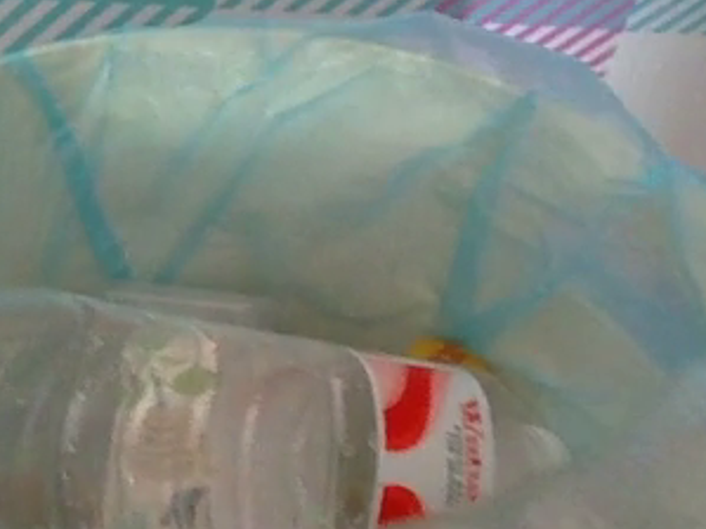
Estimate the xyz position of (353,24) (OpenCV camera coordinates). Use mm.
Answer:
(0, -70, 275)

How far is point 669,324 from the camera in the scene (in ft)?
0.855

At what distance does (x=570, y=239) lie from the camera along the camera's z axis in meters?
0.278

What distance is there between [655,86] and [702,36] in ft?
0.098

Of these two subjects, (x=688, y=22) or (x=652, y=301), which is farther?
(x=688, y=22)

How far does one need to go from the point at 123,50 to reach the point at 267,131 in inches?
1.93

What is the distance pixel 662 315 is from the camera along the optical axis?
26.3 cm

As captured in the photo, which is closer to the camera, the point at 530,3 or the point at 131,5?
the point at 131,5

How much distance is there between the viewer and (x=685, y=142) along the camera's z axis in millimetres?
463

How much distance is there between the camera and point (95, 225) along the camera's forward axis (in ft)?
0.942

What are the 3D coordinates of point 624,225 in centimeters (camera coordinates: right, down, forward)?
(7.8, -1.1, 26.4)

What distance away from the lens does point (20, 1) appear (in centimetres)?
34.5

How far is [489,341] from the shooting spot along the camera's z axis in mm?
320

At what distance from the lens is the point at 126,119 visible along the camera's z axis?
269 millimetres

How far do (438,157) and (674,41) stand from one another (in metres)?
0.185

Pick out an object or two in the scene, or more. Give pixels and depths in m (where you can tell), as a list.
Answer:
- clear bottle [107, 459]
- light blue bag [341, 178]: 0.297 m

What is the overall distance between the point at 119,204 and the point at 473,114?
111 millimetres
